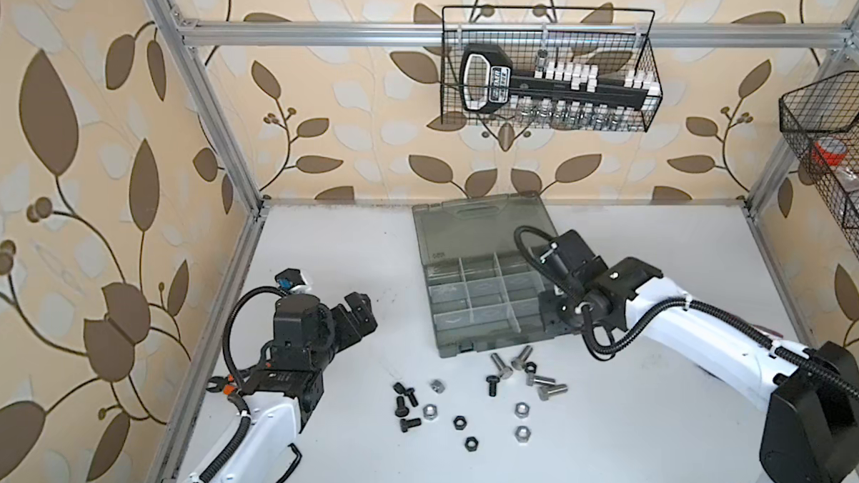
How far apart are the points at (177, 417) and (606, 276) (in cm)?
81.7
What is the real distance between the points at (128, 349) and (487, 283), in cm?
62.4
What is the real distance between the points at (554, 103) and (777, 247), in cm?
68.5
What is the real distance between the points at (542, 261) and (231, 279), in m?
0.765
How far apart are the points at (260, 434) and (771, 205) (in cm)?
117.7
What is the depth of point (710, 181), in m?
1.207
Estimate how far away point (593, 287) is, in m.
0.625
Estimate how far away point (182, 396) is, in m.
0.986
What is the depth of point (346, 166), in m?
1.186
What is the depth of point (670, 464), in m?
0.941
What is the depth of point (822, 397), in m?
0.513
